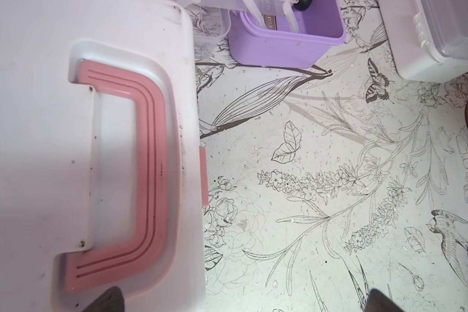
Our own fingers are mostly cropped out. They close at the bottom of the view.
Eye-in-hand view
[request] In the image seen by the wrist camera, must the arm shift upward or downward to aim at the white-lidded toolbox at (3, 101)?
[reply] up
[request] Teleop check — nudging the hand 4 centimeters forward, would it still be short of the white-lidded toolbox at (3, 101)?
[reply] yes
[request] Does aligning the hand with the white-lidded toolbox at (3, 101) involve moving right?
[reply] no
